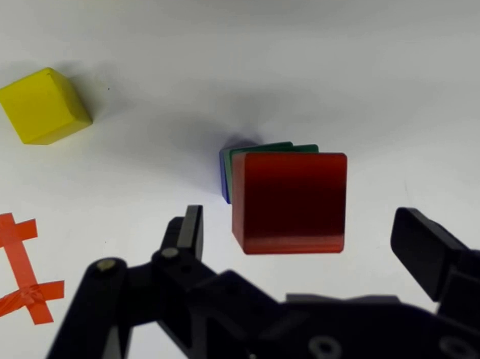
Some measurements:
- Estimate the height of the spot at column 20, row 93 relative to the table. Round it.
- 0.05 meters.
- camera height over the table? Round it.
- 0.37 meters.
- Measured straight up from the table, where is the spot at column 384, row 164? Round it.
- 0.00 meters.
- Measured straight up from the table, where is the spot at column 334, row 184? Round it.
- 0.18 meters.
